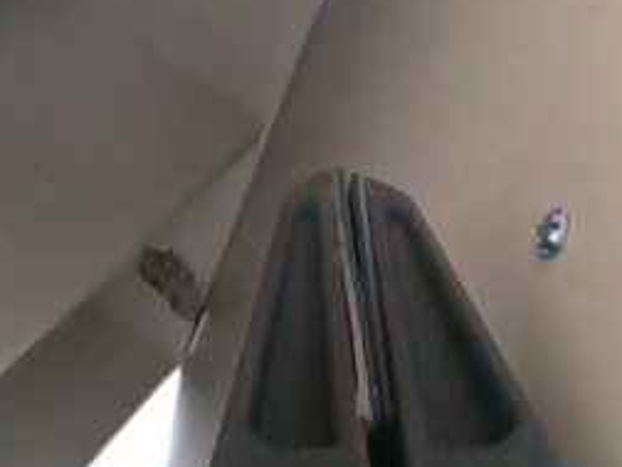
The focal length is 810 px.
- If I'm looking through this camera, how far away is the spot at pixel 122,408? (Unit: centimetres) Digits only.
= 65.4
- Does the spot at pixel 186,310 appear closer to the camera than the spot at pixel 117,216 in this picture? True or false?
= false
- What is the distance between the camera and the spot at pixel 90,45? (Unit: centimetres) Digits only.
= 50.5
